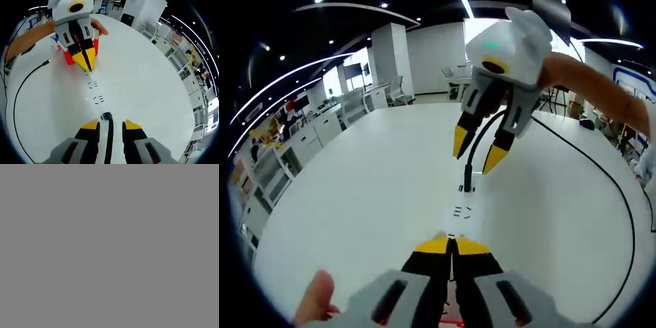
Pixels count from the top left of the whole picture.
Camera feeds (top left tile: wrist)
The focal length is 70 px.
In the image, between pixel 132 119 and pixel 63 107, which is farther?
pixel 132 119

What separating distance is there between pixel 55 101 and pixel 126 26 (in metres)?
0.87

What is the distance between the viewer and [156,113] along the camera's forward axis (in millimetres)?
181

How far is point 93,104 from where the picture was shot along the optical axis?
0.16 metres

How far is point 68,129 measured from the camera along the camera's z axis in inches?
4.72

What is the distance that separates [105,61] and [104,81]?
81 millimetres

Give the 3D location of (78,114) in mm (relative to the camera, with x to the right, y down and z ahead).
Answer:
(-71, 63, 142)

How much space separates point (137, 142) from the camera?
0.156 ft

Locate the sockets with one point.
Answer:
[93,84]

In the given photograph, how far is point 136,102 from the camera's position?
0.604 ft

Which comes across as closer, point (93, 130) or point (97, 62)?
point (93, 130)

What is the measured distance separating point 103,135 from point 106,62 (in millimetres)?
209

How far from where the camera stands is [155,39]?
1273mm

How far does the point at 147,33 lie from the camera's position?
147.2cm

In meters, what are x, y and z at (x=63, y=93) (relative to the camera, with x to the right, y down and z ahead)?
(-0.119, 0.018, 0.155)

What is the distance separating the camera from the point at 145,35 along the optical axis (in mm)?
1538

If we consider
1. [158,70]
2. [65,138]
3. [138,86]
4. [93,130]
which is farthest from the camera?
[158,70]

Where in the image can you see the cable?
(109,139)

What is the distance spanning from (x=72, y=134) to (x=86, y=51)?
0.589 ft

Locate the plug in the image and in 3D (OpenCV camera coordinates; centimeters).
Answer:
(106, 116), at (-0.7, 6.5, 14.6)
